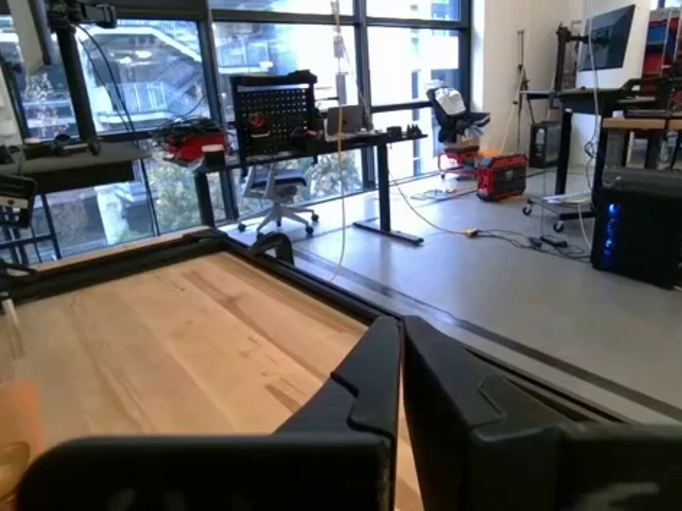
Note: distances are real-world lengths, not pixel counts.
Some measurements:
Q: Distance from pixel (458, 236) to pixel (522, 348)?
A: approximately 1.58 m
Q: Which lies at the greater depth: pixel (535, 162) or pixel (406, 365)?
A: pixel (535, 162)
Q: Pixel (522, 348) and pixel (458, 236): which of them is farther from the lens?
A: pixel (458, 236)
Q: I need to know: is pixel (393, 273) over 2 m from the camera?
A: yes
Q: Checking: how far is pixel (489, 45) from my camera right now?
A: approximately 5.12 m
